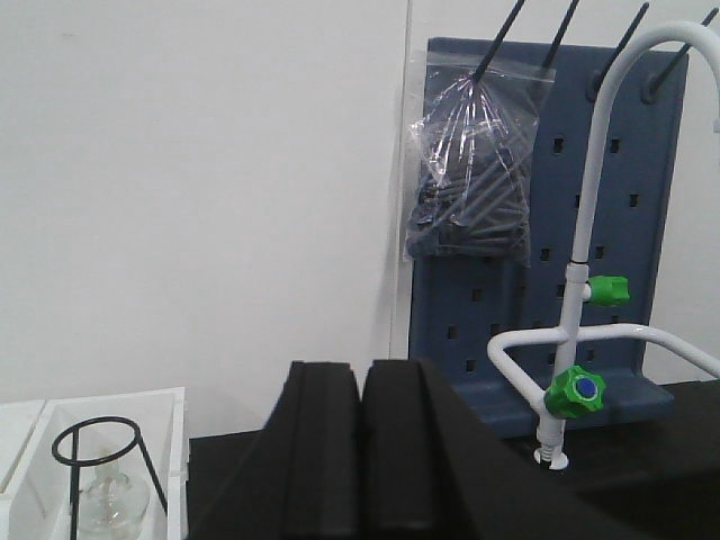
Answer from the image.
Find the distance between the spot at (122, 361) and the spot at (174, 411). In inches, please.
approximately 5.3 in
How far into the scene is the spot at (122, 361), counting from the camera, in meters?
approximately 0.736 m
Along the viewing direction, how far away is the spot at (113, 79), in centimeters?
approximately 64.6 cm
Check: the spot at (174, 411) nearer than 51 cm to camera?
no
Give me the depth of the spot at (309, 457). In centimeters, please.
approximately 8.5 cm
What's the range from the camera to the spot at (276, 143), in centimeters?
approximately 71.0 cm
